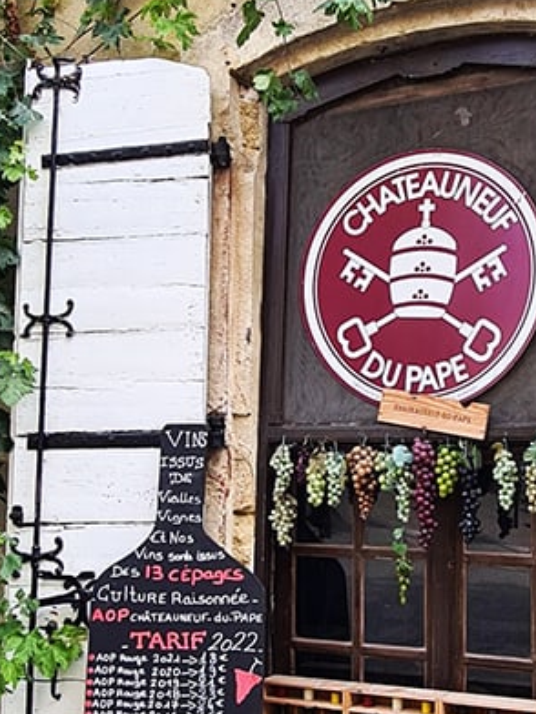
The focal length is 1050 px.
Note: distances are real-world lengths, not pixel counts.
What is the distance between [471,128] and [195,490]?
4.19ft

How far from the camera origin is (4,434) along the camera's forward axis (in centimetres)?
329

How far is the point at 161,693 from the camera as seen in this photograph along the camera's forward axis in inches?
113

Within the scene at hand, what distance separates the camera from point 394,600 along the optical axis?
9.73ft

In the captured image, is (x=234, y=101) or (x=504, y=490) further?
(x=234, y=101)

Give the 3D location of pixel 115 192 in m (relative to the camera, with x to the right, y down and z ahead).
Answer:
(-0.44, -0.48, 3.14)

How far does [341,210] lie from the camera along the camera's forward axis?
303 cm

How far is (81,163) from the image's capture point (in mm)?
3209

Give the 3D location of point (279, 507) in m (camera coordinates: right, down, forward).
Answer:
(0.04, 0.42, 2.95)

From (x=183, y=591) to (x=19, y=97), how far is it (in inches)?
63.8

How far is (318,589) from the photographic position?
308cm

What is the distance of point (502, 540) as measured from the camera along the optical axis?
281 cm

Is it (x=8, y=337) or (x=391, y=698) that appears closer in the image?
(x=391, y=698)

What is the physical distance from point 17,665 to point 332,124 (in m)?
1.78

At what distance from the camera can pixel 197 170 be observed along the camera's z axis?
306 centimetres

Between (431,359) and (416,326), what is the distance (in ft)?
0.33

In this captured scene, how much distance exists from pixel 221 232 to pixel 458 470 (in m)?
1.00

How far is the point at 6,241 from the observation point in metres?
3.39

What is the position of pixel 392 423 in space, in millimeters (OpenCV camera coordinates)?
(345, 183, 2861)

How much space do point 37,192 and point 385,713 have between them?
1.83 meters

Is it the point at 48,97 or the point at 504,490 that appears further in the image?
the point at 48,97
